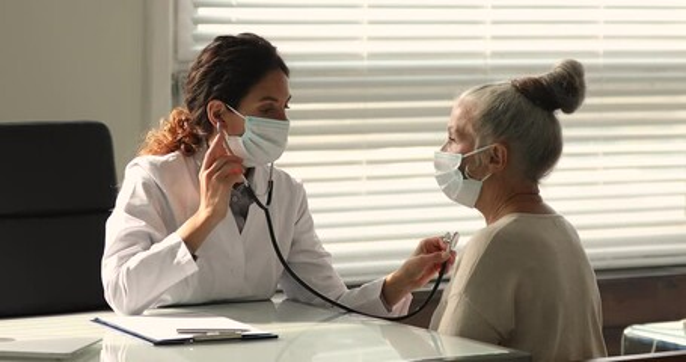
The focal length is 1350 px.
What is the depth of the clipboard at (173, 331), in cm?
240.4
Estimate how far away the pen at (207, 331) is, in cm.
234.8
